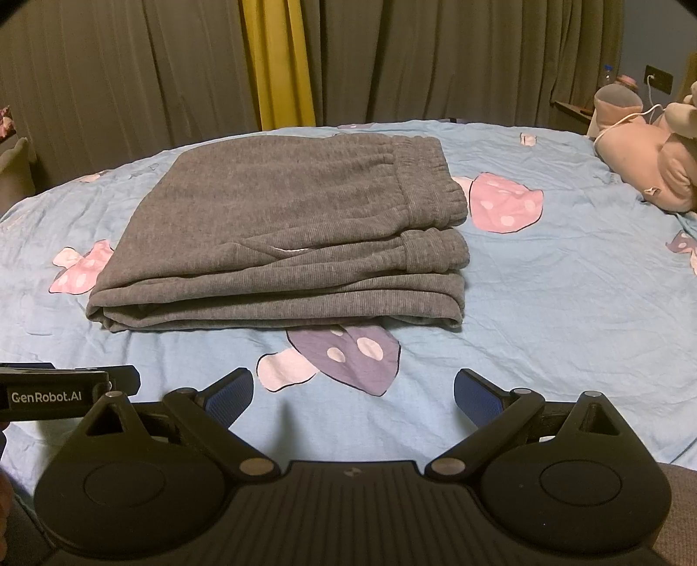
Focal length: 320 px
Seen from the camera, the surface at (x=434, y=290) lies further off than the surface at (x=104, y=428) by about 0.175 m.
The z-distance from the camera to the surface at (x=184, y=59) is 0.905 m.
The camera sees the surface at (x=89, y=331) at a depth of 0.246 m.
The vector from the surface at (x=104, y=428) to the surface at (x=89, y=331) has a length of 0.271 m.
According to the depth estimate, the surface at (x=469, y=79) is 1.087 m from the camera.
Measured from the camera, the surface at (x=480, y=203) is 0.356 m away.
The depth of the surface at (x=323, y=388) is 0.212 m.
